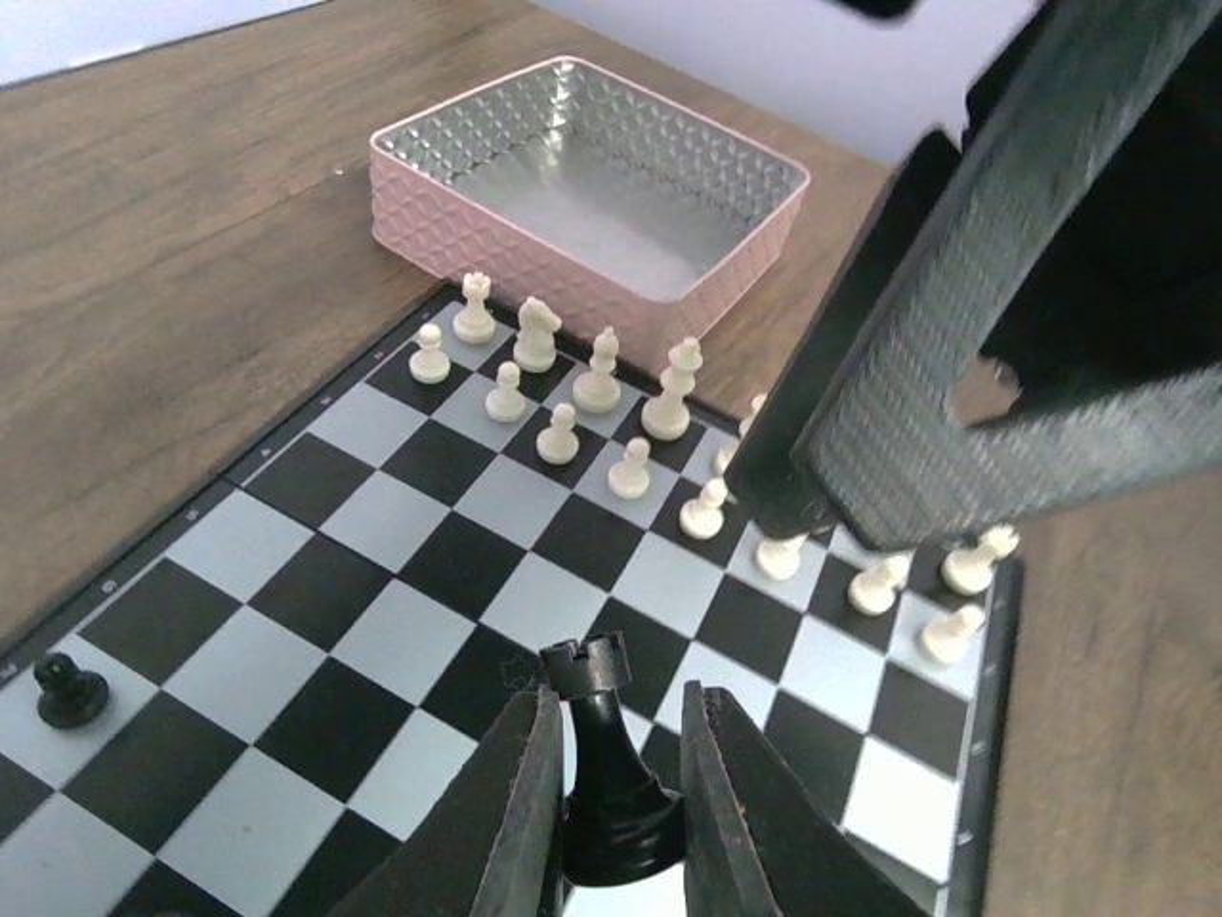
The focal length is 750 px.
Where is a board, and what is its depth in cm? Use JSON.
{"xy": [287, 631], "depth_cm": 22.4}
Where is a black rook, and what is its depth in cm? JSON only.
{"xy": [592, 726], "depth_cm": 8.9}
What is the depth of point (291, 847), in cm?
18.8
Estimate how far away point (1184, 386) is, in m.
0.07
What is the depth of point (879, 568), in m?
0.27
